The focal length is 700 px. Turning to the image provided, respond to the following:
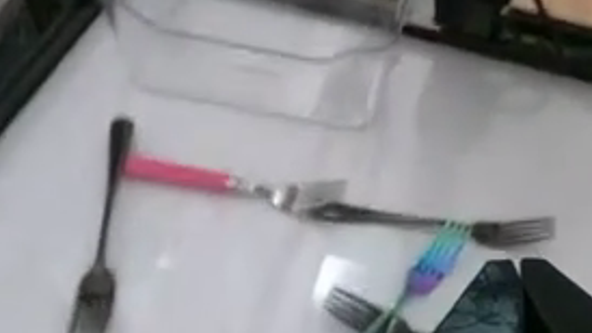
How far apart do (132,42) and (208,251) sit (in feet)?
0.674

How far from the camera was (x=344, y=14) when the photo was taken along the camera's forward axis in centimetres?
75.2

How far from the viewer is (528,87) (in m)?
0.690

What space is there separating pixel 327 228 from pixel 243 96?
164 millimetres

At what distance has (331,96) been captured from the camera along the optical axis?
67.7 centimetres

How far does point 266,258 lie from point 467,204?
0.178 metres

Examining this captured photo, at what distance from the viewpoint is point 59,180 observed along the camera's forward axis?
613mm

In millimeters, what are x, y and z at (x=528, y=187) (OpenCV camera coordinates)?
(210, 18, 610)

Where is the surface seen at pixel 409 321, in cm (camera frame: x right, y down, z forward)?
(8.7, 11.8, 52.8)

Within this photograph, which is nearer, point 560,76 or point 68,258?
point 68,258

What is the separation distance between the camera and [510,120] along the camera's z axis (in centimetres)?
66.1

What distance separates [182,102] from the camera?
669 millimetres

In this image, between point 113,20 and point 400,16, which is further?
point 400,16

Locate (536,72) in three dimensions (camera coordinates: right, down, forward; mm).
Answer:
(252, -99, 704)

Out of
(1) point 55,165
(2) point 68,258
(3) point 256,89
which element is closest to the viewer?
(2) point 68,258

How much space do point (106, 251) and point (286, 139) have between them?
0.579 feet

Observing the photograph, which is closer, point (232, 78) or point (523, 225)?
point (523, 225)

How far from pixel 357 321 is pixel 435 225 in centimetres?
11.2

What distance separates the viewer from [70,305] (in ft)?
1.780

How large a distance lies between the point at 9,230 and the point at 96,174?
0.076 m

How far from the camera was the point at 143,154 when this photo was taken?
0.631m

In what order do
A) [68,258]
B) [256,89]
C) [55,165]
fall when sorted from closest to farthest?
[68,258] < [55,165] < [256,89]

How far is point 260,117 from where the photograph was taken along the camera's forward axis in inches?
25.95
